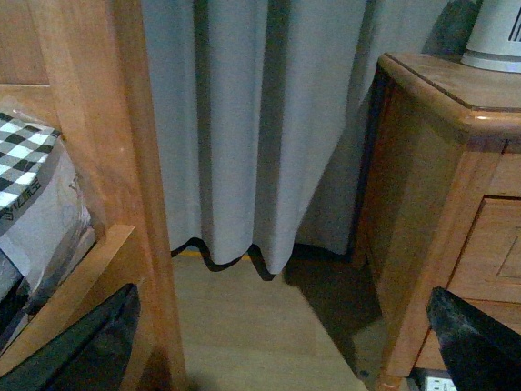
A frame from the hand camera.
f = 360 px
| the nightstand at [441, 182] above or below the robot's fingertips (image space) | Above |
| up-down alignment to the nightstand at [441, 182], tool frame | 4 inches down |
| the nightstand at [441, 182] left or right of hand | Right |
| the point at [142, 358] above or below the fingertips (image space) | Below |
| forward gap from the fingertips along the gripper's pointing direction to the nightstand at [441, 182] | 12 inches |
